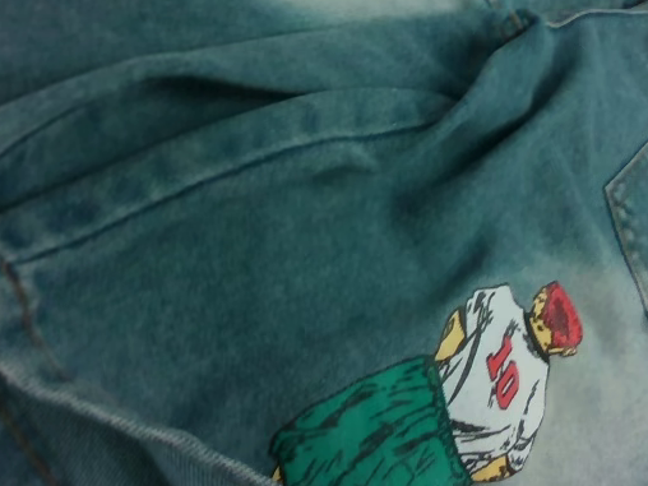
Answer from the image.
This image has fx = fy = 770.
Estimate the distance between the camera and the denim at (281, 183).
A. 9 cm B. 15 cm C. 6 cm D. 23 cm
D.
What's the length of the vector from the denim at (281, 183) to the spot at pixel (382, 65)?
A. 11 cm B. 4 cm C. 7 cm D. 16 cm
C.
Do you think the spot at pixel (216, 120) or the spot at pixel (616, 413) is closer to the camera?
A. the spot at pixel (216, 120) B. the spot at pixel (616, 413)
A.
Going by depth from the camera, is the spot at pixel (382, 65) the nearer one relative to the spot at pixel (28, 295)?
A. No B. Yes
A.
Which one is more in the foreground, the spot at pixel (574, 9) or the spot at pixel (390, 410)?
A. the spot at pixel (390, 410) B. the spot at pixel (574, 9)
A.
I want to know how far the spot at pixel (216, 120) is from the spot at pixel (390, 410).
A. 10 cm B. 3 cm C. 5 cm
A.
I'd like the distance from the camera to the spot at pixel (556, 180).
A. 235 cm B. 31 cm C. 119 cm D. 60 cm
B.
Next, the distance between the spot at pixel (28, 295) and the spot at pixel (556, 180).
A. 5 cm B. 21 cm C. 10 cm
B.
